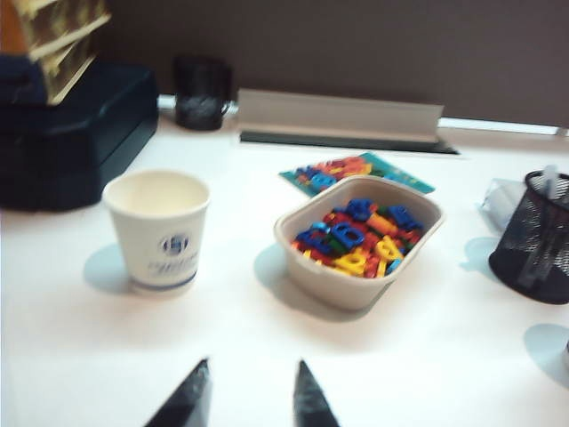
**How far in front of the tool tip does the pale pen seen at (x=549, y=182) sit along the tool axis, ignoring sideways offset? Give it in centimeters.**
approximately 26.1 centimeters

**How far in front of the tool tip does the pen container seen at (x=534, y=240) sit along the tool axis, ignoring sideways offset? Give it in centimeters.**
approximately 25.1 centimeters

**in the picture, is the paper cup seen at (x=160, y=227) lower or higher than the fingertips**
higher

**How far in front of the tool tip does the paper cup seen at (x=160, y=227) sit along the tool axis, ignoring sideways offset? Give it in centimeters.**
approximately 17.1 centimeters

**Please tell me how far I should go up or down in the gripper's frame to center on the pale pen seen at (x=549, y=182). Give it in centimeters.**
down: 6.8 centimeters

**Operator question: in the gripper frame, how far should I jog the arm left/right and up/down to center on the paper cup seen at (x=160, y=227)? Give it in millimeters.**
left: 82 millimeters; down: 62 millimeters

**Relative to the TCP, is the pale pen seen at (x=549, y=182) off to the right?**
yes

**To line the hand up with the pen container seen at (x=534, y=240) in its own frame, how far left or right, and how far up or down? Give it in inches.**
right: 9.0 inches; down: 4.8 inches

